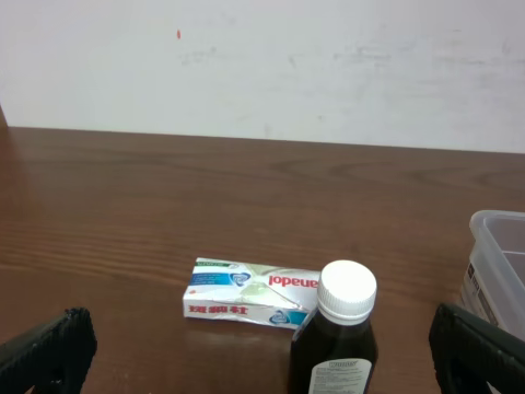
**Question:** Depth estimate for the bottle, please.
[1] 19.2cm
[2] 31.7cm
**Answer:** 1

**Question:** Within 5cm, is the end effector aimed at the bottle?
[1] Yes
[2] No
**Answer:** 2

